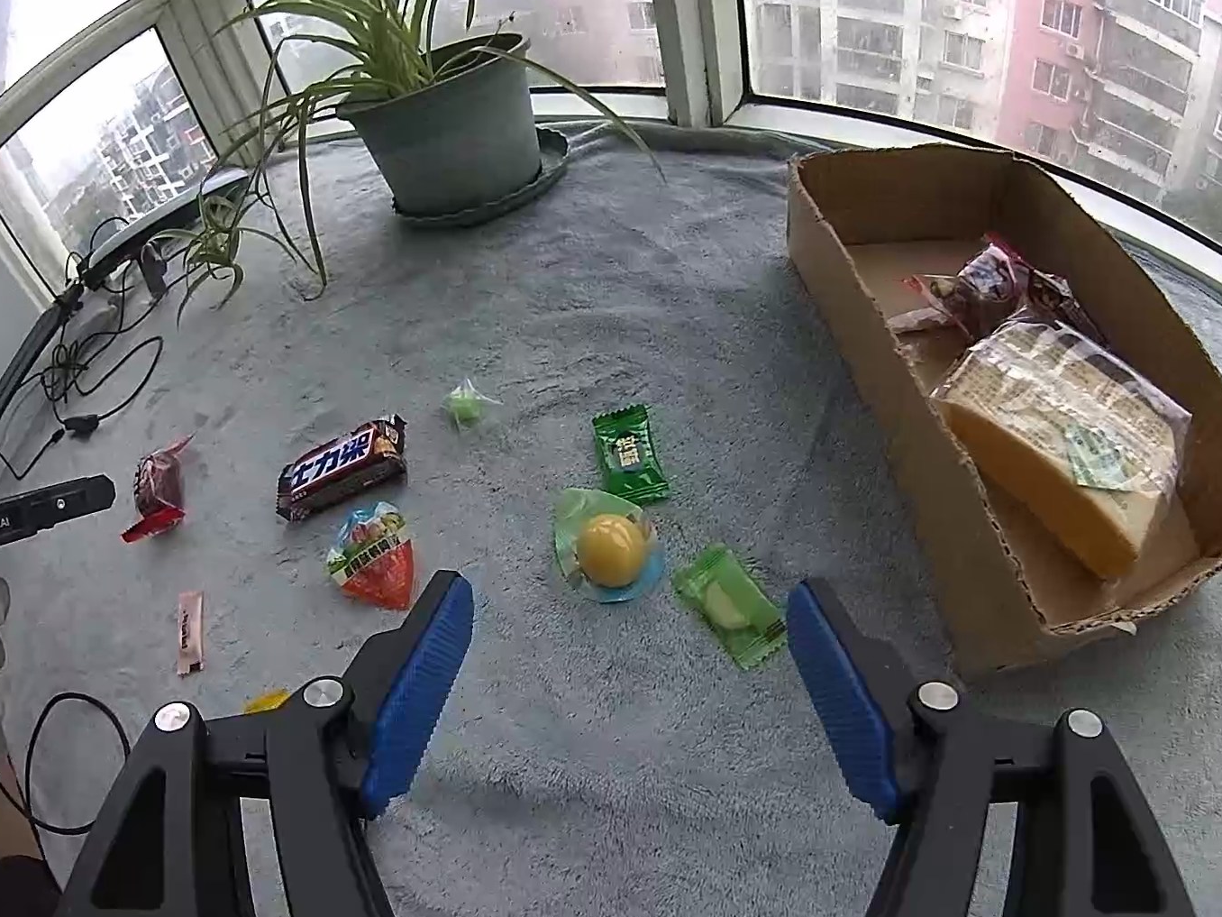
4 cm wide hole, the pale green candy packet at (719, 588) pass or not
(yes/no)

yes

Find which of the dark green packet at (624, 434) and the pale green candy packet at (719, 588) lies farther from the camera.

dark green packet

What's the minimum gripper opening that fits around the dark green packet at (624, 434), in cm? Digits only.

2.4

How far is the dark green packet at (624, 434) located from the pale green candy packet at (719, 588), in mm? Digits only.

81

